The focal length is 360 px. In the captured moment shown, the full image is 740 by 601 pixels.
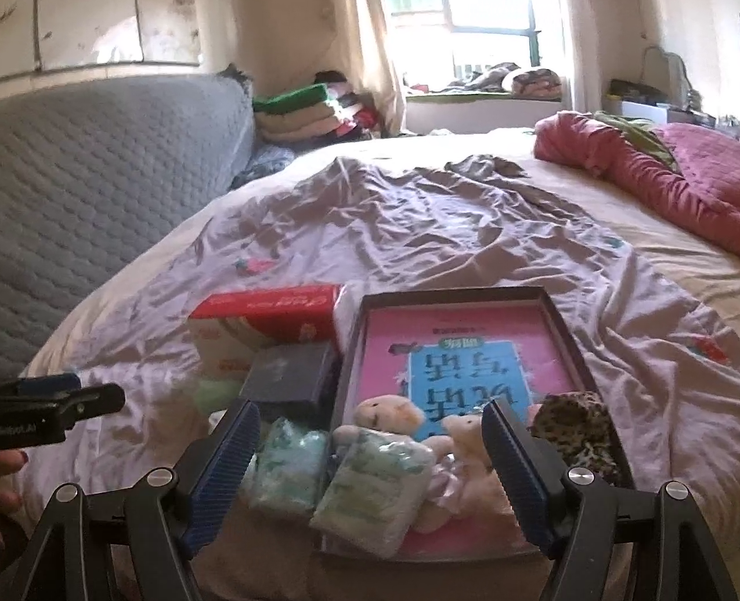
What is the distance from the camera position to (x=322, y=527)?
7.33 inches

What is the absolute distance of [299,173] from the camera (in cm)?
132.5

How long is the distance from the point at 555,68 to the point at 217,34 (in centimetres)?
275.3

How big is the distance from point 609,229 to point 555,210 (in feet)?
0.409

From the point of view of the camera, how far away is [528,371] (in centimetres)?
32.6

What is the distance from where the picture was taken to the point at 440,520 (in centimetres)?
20.3

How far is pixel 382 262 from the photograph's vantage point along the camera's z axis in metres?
0.585

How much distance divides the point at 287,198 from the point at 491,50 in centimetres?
337.5

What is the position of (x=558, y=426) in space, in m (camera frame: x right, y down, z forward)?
(0.135, 0.090, 0.221)

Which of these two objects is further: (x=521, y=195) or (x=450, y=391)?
(x=521, y=195)

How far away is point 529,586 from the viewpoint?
17.2cm

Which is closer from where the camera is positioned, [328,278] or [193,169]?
[328,278]

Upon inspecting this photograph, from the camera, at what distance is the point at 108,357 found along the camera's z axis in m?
0.436

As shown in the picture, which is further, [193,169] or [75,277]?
[193,169]

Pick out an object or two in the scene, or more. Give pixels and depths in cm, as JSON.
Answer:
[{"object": "dark-rimmed tray", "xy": [561, 332], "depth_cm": 34.2}, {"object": "leopard-print pouch", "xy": [578, 428], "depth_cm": 21.2}, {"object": "wrapped diaper pack", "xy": [375, 492], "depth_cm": 19.4}]

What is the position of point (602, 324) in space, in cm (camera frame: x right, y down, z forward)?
(27.3, 2.7, 35.8)

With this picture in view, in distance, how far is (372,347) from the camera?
388mm

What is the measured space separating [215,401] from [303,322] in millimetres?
116
